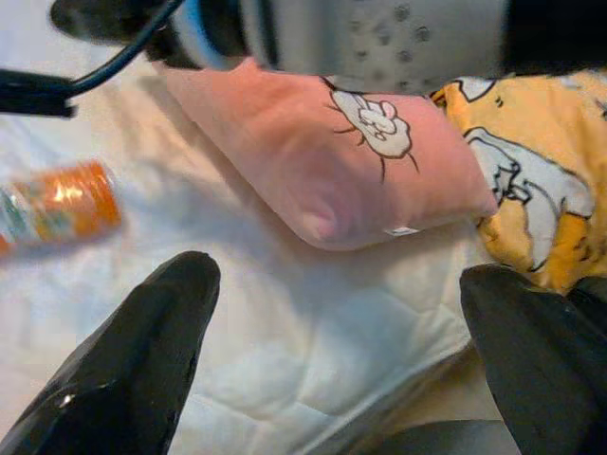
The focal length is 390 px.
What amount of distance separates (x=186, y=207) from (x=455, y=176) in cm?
25.3

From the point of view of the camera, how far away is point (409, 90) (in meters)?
0.161

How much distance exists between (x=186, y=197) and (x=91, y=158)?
9.9cm

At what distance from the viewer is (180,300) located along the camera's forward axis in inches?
3.02

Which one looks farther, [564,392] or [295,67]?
[295,67]

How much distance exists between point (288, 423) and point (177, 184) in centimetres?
23.5

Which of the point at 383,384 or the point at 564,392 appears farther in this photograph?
the point at 383,384

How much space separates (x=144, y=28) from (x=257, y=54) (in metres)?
0.053

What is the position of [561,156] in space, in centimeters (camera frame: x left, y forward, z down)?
(-39.3, 60.1, -11.2)

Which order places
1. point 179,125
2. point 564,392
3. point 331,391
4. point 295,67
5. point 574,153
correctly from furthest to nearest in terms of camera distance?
point 574,153 → point 179,125 → point 331,391 → point 295,67 → point 564,392

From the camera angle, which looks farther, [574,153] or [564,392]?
[574,153]

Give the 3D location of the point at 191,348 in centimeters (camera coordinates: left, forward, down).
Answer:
(2.5, 8.4, 2.6)

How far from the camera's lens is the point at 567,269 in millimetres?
593

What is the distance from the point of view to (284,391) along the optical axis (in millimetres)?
312

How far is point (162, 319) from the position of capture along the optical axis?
0.228 ft

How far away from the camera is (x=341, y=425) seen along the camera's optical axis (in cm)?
32.8

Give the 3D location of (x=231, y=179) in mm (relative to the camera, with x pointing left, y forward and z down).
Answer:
(75, 384, -49)

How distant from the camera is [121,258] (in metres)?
0.309

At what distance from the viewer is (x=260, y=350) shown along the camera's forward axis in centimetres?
31.0

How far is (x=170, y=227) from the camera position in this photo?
0.340m

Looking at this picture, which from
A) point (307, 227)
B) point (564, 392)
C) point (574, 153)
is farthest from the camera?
point (574, 153)

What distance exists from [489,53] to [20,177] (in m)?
0.368
